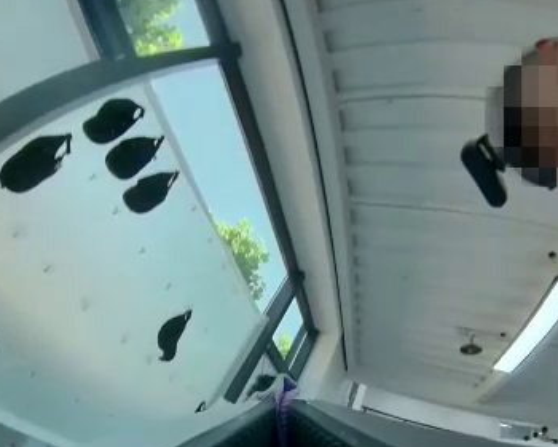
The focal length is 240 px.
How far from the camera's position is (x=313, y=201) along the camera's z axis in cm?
162.8

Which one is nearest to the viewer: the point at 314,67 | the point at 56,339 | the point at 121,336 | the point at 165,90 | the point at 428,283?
the point at 56,339

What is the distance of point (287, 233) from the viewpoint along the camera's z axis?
1895 mm

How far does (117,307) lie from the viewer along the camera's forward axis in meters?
0.803

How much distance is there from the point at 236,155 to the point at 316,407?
1471 millimetres

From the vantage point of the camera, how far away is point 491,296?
159.9 cm

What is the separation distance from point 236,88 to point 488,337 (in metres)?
3.012

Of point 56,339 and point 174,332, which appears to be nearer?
point 56,339

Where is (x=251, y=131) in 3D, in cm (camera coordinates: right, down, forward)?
(-16.6, -56.3, 148.2)

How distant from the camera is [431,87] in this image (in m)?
1.200

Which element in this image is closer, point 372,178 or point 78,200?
point 78,200

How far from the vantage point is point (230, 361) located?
1.370 meters

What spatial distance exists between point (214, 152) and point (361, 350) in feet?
10.121

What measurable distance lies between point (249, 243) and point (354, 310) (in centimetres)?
156.3

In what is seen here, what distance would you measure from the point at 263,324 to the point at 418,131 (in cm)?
165.3

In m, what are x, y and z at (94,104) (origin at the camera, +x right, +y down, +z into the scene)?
(-0.637, -0.459, 0.732)

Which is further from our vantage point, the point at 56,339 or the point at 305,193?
the point at 305,193

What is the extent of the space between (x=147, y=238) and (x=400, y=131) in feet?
4.983

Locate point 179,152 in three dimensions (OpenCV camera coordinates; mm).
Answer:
(-449, -339, 1080)

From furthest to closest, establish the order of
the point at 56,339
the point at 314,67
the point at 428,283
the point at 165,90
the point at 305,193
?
the point at 428,283 → the point at 305,193 → the point at 314,67 → the point at 165,90 → the point at 56,339

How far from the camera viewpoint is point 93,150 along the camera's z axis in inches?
29.54

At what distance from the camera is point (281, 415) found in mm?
81

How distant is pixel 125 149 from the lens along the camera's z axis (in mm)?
853
